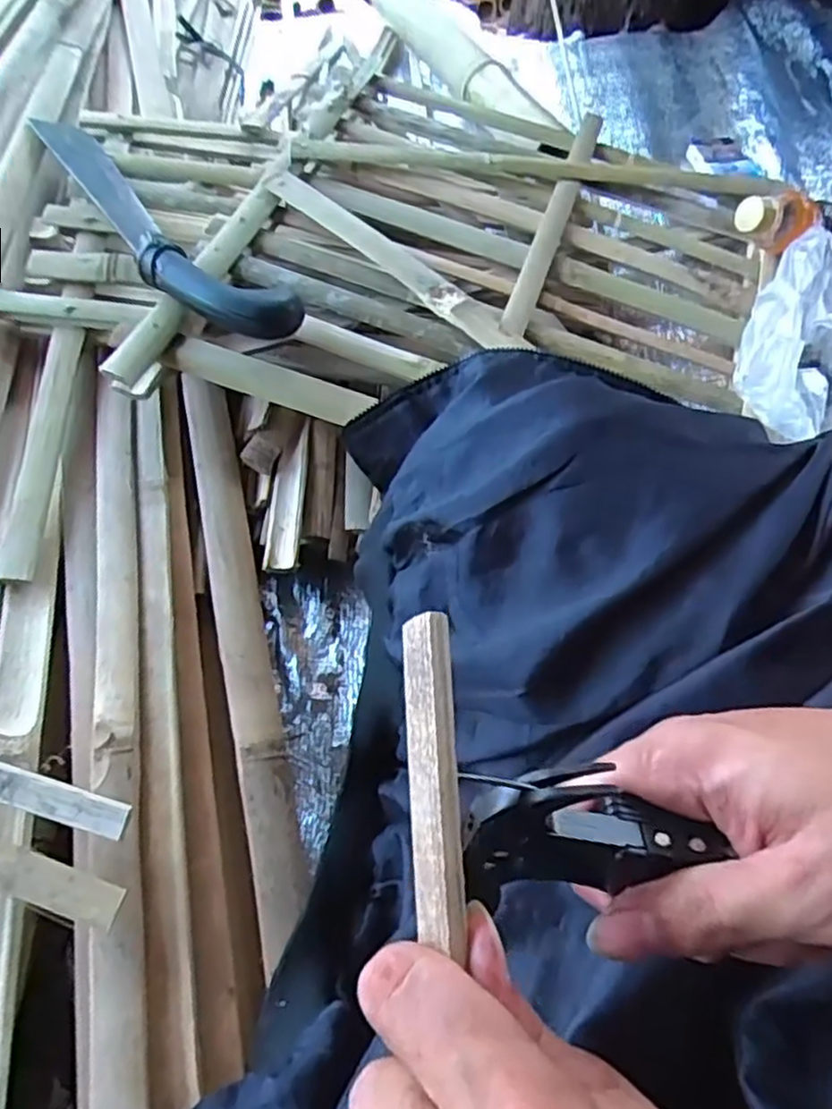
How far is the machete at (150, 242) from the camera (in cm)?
58.4
